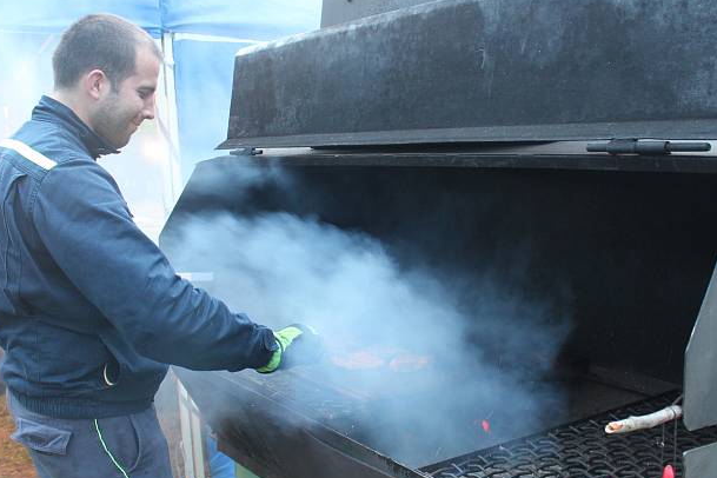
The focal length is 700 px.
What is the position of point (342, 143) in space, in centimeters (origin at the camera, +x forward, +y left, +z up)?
(213, 5, 29)

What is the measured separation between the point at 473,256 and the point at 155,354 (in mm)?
1405

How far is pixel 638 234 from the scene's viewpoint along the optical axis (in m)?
2.38

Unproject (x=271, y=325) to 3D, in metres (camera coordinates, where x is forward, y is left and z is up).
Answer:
(2.93, 0.37, -0.36)

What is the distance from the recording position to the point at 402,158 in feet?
6.19

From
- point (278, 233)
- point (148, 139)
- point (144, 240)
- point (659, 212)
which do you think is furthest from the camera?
point (148, 139)

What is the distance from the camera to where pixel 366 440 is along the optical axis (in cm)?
221

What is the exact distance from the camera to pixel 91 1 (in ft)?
12.2

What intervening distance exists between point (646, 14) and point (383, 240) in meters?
1.66

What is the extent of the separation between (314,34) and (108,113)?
2.44 ft

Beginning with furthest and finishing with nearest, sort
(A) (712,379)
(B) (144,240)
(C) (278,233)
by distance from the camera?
(C) (278,233)
(B) (144,240)
(A) (712,379)

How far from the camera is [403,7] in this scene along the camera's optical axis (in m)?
2.22

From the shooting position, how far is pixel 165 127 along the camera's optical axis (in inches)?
154

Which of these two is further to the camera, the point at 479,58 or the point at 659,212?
the point at 659,212

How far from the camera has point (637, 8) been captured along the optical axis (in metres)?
1.49

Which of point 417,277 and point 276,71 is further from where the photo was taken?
point 417,277

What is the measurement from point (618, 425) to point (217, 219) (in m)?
1.98

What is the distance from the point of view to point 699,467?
3.69 ft

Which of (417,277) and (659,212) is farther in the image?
(417,277)

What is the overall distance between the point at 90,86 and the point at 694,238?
1.89 meters

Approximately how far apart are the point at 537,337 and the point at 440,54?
1258 mm

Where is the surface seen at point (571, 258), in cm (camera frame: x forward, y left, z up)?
(257, -78, -7)

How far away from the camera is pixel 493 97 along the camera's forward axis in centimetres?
178
